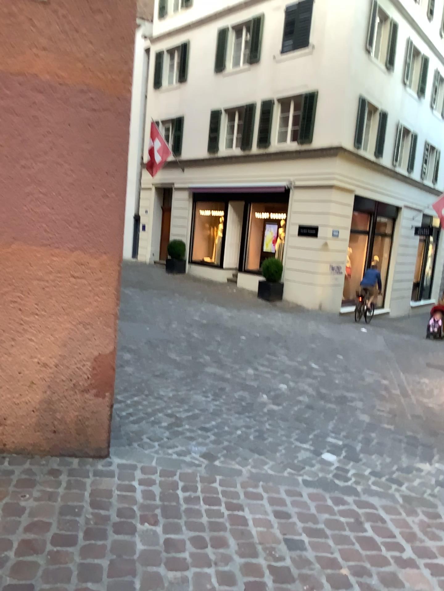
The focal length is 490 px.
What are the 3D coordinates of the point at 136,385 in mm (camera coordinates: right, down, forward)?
(-687, 785, 4000)

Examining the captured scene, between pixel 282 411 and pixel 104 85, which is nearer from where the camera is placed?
pixel 104 85

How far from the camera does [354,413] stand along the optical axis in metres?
3.99

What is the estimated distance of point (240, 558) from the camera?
1.92 m

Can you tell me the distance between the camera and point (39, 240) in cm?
236

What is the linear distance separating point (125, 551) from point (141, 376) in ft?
8.18

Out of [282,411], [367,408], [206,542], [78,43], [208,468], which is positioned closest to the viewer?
[206,542]

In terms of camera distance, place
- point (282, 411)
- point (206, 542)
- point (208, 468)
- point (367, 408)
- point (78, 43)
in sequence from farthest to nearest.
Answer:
point (367, 408), point (282, 411), point (208, 468), point (78, 43), point (206, 542)

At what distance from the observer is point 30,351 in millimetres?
2414

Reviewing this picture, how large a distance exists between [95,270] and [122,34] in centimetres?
112

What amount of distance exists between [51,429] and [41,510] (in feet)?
1.73

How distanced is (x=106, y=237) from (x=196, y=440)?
134 centimetres

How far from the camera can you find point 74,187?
93.2 inches

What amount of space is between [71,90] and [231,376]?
3.12 meters

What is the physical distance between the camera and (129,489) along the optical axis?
2.27 meters

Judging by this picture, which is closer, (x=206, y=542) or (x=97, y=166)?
(x=206, y=542)

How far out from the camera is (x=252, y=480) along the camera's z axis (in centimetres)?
252

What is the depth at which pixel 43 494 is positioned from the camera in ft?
6.98

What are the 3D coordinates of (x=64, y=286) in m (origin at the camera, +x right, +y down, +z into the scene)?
(-0.77, -0.01, 2.41)

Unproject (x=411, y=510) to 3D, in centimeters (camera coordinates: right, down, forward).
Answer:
(94, 109, 243)

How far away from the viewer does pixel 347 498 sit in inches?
96.8

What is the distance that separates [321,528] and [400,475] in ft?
2.83
